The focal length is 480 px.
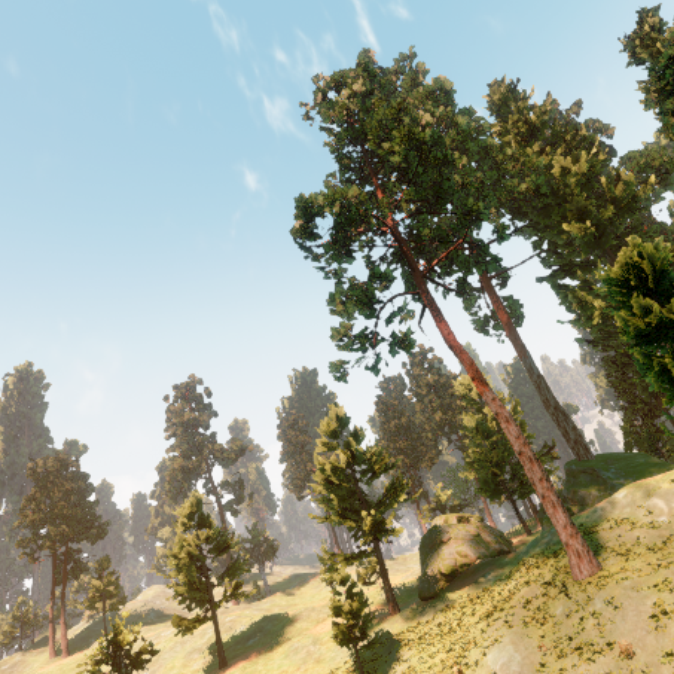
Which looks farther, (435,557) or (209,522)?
(209,522)

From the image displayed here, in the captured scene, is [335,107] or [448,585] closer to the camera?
[448,585]

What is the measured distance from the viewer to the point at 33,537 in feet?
220

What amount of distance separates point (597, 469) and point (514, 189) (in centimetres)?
2873

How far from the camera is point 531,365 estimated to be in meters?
47.9

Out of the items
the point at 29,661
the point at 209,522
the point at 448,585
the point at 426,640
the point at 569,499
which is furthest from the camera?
the point at 29,661

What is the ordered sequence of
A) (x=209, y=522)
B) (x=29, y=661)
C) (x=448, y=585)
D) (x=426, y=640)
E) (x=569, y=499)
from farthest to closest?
(x=29, y=661) → (x=209, y=522) → (x=569, y=499) → (x=448, y=585) → (x=426, y=640)

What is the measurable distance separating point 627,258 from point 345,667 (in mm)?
32964

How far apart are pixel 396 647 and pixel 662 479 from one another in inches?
842

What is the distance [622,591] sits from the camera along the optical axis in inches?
962

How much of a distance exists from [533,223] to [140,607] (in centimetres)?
7564

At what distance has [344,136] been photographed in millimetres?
43642

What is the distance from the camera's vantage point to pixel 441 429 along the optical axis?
70.8 metres

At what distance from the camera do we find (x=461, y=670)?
2567cm

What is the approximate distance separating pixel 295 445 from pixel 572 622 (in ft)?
189

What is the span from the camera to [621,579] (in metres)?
25.3

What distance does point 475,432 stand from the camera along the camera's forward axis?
47440 millimetres

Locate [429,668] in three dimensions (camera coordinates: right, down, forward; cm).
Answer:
(539, 1865, 2783)

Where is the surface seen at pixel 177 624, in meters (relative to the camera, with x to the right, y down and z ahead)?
(-12.31, 22.54, 40.70)

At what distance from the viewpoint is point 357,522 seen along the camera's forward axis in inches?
1532

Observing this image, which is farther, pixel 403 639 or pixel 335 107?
pixel 335 107

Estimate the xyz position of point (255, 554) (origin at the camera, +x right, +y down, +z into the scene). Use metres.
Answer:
(-11.22, 30.73, 71.74)

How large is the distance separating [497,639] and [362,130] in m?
39.5
